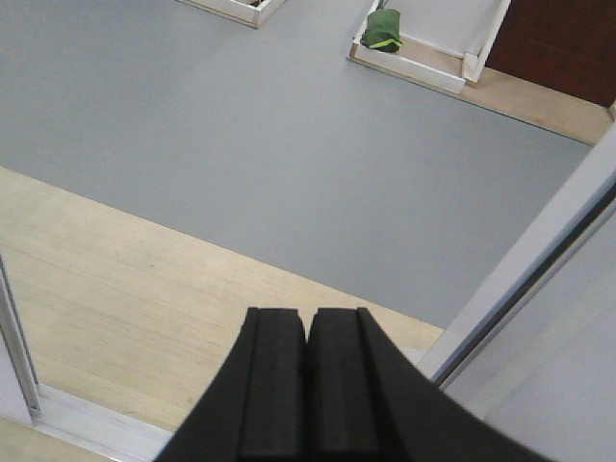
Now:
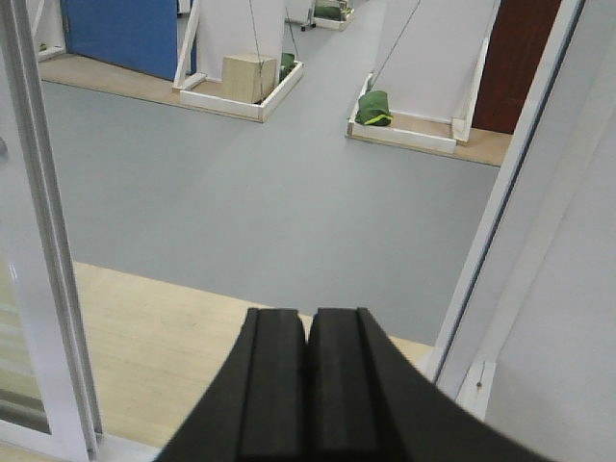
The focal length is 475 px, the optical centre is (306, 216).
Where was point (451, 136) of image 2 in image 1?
[461, 73]
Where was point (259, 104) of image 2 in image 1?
[255, 6]
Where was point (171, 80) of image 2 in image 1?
out of view
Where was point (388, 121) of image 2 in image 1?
[396, 48]
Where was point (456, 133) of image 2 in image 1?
[467, 71]
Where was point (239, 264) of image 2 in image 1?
[210, 199]
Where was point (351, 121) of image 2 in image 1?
[356, 42]
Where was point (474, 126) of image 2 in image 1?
[487, 65]
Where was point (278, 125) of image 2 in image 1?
[274, 35]
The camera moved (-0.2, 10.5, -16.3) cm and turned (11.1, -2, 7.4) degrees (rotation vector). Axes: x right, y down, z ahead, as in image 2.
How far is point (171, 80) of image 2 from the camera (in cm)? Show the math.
In image 1: out of view, so can't triangulate
Depth by eye ≈ 313.5 cm
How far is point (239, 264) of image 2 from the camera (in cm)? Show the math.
In image 1: (210, 199)
Lens distortion: small
Corrected for the turn = (210, 199) rotated by (-11.1, 2, -7.4) degrees = (230, 303)
Disparity in y = 303 - 264 = 39 px
Pixels from centre = 303 - 216 = 87 px
Depth = (focal length · move down - pixels from centre · move ahead) / disparity = (475 · 10.5 - 87 · (-16.3)) / 39 = (4987.5 - (-1418.1)) / 39 = 6405.6 / 39 = 164.2 cm
